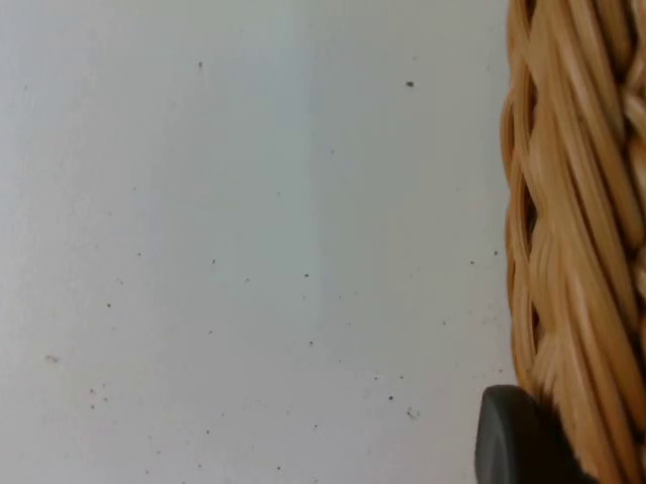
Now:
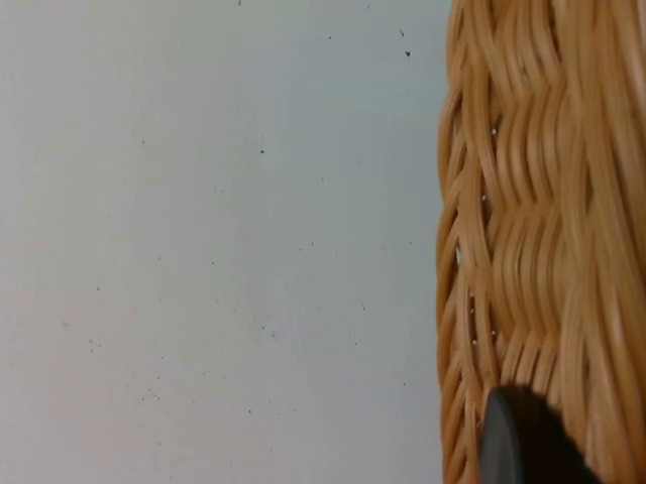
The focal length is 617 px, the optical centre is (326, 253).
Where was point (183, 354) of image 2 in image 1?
[243, 432]
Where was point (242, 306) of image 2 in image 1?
[358, 356]
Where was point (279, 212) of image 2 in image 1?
[441, 187]
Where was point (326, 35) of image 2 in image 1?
out of view
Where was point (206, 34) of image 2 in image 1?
out of view
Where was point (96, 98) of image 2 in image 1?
out of view
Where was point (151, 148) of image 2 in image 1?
[218, 65]
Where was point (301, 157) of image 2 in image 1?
[494, 85]
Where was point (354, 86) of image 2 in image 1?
out of view
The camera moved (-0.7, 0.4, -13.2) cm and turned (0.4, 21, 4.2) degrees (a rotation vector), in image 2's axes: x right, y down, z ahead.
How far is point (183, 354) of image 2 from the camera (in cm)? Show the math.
In image 1: (243, 432)
Lens distortion: small
Without the rotation = (243, 432) rotated by (-0.4, -21, -4.2) degrees = (5, 475)
Disparity in x = 5 - 183 = -178 px
Pixels from centre = 5 - 326 = -321 px
Depth = (focal length * move right - pixels from centre * move ahead) / disparity = (617 * (-0.7) - (-321) * (-13.2)) / (-178) = (-431.9 - 4237.2) / (-178) = -4669.1 / (-178) = 26.2 cm
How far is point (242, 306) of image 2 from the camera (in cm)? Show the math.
In image 1: (358, 356)
Lens distortion: small
Without the rotation = (358, 356) rotated by (-0.4, -21, -4.2) degrees = (134, 371)
Disparity in x = 134 - 242 = -108 px
Pixels from centre = 134 - 326 = -192 px
Depth = (focal length * move right - pixels from centre * move ahead) / disparity = (617 * (-0.7) - (-192) * (-13.2)) / (-108) = (-431.9 - 2534.4) / (-108) = -2966.3 / (-108) = 27.5 cm
